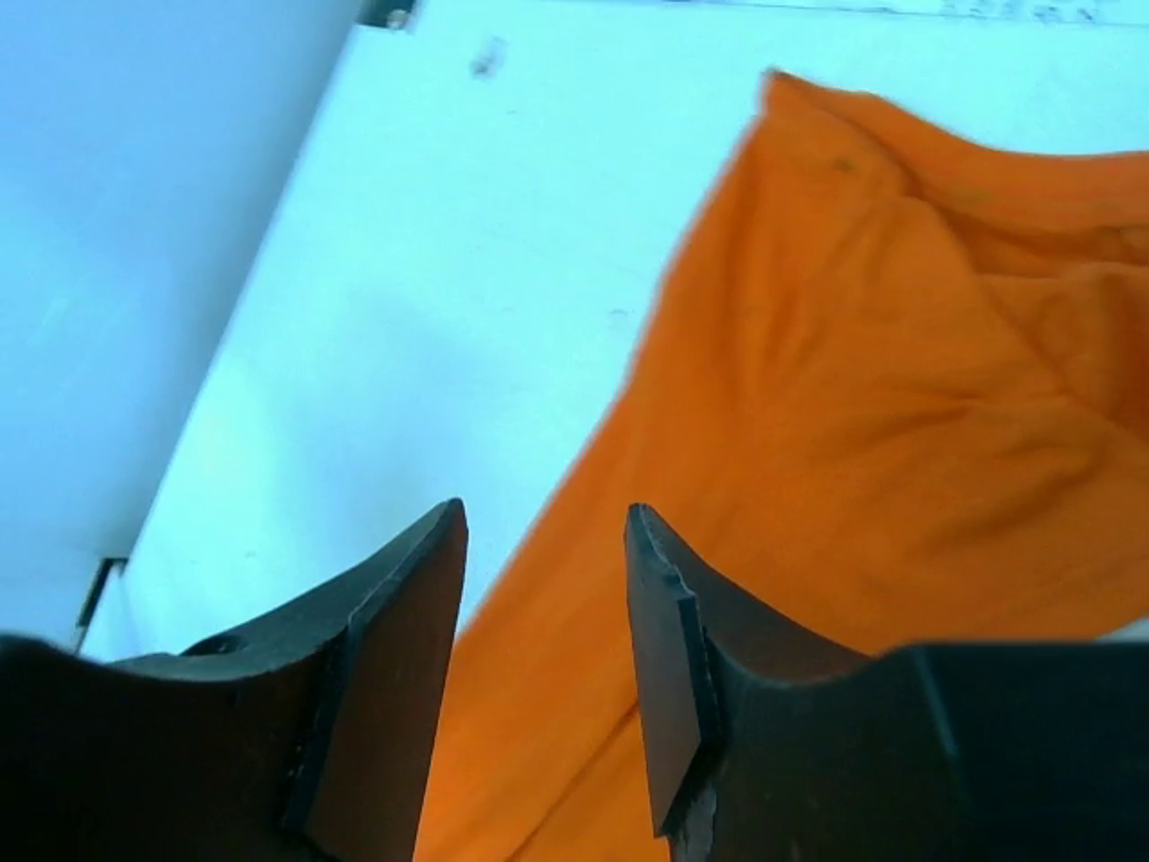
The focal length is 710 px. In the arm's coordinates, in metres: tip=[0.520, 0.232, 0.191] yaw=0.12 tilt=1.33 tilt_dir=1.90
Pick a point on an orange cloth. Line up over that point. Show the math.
Orange cloth: at (884, 404)
Going straight down, the gripper lands at: (831, 601)
Offset right in the image ≈ 0.030 m
Offset up in the image ≈ 0.069 m
Image right, in the arm's axes = (cos(yaw), sin(yaw)) = (cos(0.12), sin(0.12)) = (0.993, 0.120)
Image up, in the arm's axes = (-sin(yaw), cos(yaw)) = (-0.120, 0.993)
Move = offset right × image right + offset up × image up = 0.030 × (0.993, 0.120) + 0.069 × (-0.120, 0.993) = (0.022, 0.072) m
New position = tip + move = (0.520, 0.232) + (0.022, 0.072) = (0.542, 0.304) m
Length of the move = √(0.022² + 0.072²) = 0.075 m
Lined up to begin with (within 0.02 m)? 0.075 ≥ 0.02, so no
